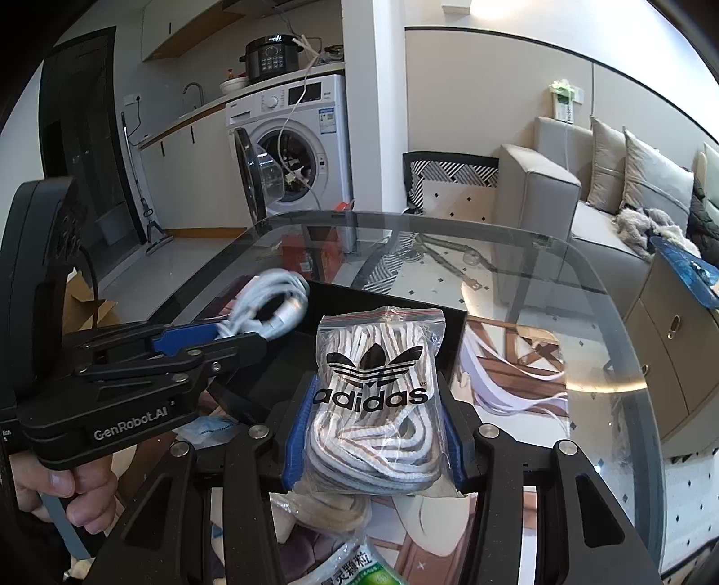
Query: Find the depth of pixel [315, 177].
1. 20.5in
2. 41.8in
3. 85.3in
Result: 2. 41.8in
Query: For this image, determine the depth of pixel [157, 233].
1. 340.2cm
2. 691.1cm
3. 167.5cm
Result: 3. 167.5cm
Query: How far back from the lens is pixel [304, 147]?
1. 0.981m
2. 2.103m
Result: 1. 0.981m
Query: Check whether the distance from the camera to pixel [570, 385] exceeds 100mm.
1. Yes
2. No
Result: 1. Yes
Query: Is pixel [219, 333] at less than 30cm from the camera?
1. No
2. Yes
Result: 2. Yes
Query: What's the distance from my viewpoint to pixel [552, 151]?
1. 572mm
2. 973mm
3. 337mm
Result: 2. 973mm
